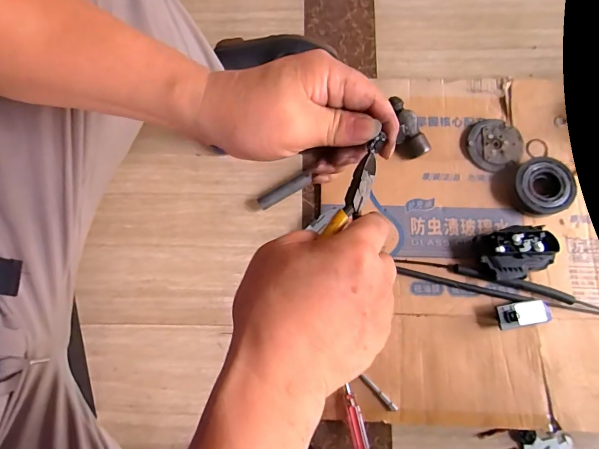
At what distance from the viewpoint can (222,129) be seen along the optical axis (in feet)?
0.79

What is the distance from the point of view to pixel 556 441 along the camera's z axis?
24.58 inches

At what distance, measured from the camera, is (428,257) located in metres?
0.69

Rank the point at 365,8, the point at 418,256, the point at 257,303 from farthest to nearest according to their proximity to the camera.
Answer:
1. the point at 365,8
2. the point at 418,256
3. the point at 257,303

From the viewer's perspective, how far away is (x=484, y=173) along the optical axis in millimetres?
729

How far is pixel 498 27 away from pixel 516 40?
0.155ft

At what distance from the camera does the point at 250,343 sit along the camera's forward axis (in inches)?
7.66

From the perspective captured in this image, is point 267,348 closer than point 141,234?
Yes

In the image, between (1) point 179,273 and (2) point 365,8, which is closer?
(1) point 179,273

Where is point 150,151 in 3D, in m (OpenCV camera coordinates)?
(-0.296, -0.146, 0.771)

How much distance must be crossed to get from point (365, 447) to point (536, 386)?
0.29m

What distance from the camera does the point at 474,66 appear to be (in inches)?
32.00

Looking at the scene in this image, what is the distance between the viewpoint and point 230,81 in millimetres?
237

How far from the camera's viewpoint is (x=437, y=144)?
0.75 meters

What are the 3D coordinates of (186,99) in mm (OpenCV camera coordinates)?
(-70, -78, 240)

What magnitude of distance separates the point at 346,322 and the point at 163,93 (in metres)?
0.18

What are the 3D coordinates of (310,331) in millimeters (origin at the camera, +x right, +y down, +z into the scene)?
(6, 54, 197)

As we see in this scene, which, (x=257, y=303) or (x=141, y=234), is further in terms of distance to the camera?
(x=141, y=234)

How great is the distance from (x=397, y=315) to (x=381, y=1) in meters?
0.69

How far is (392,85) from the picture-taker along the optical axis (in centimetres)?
78.9

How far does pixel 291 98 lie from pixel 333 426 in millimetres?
584

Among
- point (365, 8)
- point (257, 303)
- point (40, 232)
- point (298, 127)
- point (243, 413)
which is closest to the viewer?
point (243, 413)

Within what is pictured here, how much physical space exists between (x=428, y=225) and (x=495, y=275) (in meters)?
0.14
